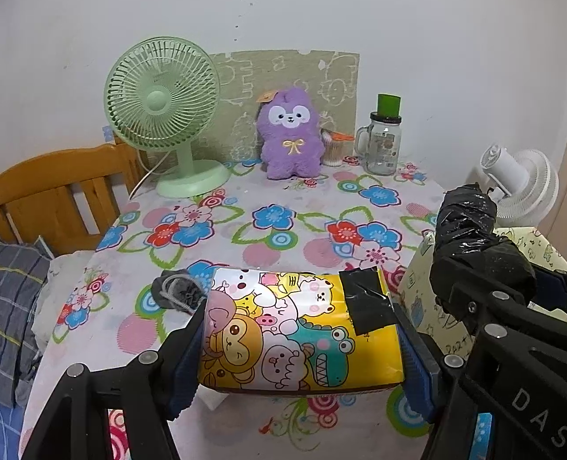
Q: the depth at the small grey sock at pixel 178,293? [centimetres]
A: around 28.0 cm
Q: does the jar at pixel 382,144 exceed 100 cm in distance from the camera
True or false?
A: false
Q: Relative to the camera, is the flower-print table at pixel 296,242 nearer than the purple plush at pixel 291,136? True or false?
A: true
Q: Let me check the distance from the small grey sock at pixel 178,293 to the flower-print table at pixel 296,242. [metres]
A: around 0.188 m
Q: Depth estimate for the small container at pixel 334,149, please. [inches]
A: around 24.2 in
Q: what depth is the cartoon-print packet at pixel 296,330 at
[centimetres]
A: around 9.3 cm
